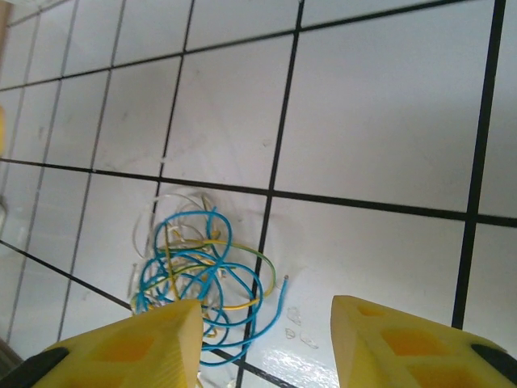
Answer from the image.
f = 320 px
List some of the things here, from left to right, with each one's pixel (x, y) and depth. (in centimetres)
1. yellow-green wire: [174, 274], 20.1 cm
2. tangled blue wire: [199, 268], 19.9 cm

